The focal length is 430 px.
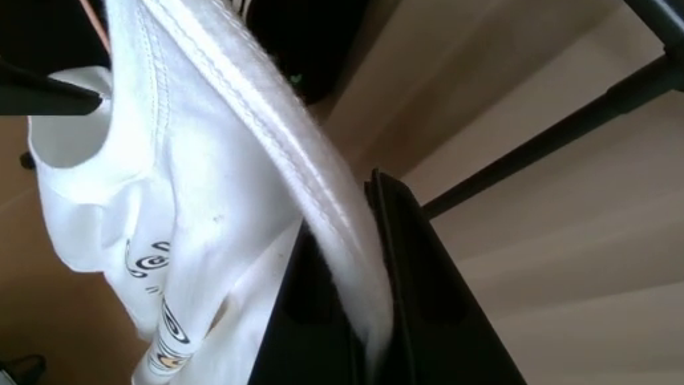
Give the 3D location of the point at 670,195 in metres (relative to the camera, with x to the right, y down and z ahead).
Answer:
(0.425, 0.005, 0.561)

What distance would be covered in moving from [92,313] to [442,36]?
107.8cm

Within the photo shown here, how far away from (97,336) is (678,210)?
1245mm

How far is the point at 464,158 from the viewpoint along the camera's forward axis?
2.465 feet

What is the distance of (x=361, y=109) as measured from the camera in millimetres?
857

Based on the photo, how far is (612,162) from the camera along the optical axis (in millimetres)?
587

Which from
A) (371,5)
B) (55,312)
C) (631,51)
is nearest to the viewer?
(631,51)

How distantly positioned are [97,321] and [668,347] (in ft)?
4.091

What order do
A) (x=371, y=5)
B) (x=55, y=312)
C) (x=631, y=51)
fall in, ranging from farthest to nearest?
(x=55, y=312) > (x=371, y=5) > (x=631, y=51)

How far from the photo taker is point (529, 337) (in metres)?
0.939

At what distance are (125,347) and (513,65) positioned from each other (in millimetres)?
1114

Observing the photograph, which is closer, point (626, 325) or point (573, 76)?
point (573, 76)

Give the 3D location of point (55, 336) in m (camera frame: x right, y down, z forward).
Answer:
(-0.729, 0.366, 1.029)

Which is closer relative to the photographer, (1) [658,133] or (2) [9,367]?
(1) [658,133]

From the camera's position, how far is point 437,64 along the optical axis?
681 mm

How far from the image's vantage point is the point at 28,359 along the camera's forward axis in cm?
81.8

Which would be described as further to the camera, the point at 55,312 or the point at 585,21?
the point at 55,312

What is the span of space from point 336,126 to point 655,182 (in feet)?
1.865

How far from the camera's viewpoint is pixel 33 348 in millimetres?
998

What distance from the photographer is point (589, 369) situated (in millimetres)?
865

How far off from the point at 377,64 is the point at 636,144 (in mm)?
400

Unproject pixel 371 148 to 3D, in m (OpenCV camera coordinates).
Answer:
(0.062, -0.096, 0.937)

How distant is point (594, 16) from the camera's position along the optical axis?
48.9 cm
